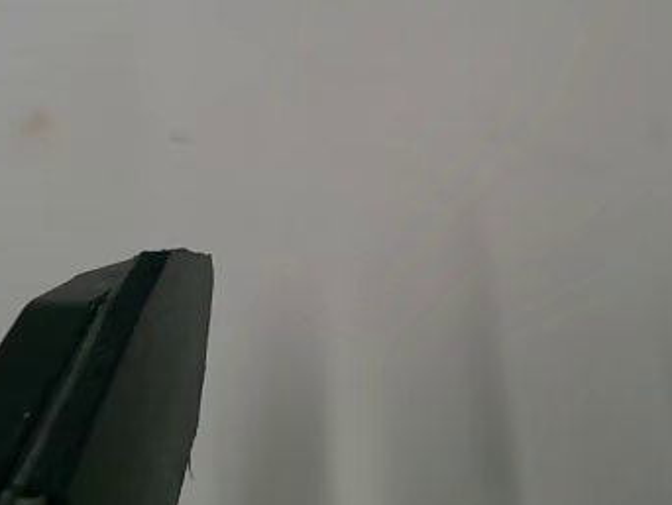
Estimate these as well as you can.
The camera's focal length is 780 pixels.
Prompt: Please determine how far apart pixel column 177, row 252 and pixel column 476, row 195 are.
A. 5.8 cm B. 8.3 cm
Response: B

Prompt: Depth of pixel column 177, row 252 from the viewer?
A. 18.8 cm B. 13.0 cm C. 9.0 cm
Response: C

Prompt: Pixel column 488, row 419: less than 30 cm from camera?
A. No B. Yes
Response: B

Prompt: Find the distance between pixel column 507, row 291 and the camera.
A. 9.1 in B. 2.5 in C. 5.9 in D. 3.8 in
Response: C

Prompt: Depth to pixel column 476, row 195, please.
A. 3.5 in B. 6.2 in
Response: B

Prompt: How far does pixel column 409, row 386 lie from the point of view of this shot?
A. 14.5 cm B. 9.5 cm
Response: A

